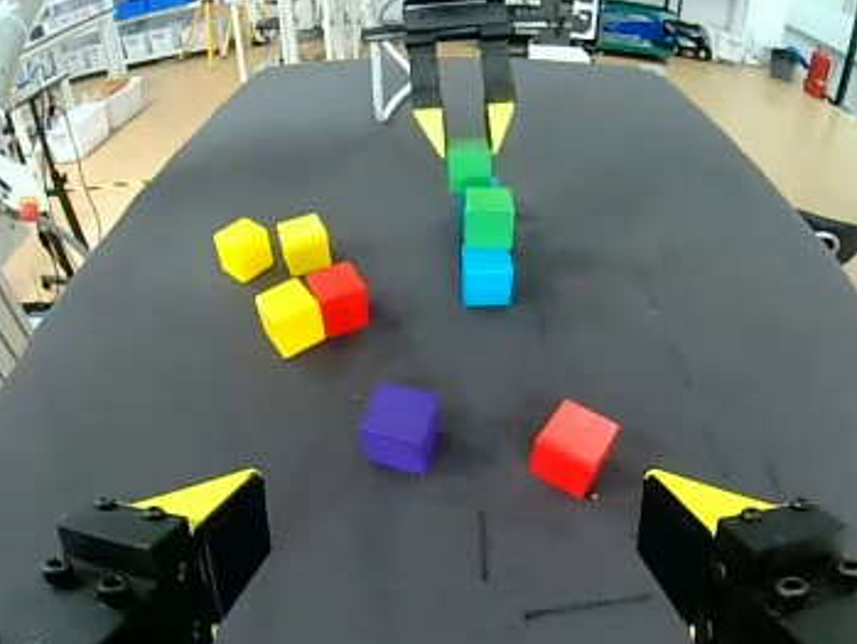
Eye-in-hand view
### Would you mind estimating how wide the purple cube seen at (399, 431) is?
Roughly 0.035 metres.

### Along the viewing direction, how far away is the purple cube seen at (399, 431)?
Estimated at 0.227 metres.

